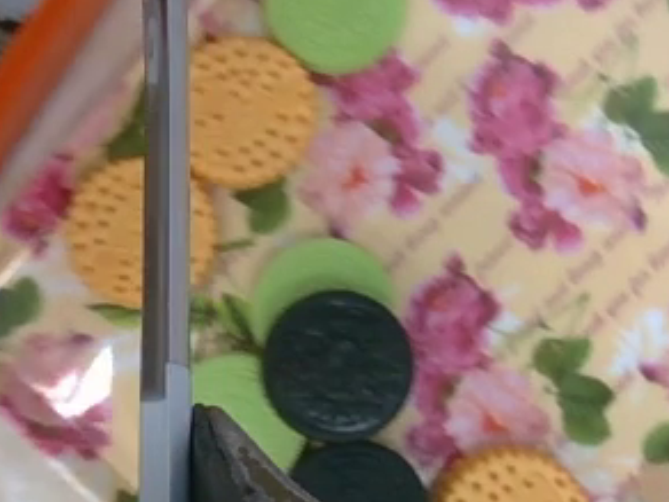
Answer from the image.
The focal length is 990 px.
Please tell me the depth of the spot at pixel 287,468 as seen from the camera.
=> 31.3 cm
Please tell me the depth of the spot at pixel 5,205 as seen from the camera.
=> 31.1 cm
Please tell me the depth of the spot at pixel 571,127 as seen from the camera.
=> 34.3 cm
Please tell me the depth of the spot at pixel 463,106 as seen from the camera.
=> 33.8 cm
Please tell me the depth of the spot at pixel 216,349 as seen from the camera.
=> 31.8 cm
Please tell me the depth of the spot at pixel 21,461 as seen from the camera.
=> 31.1 cm
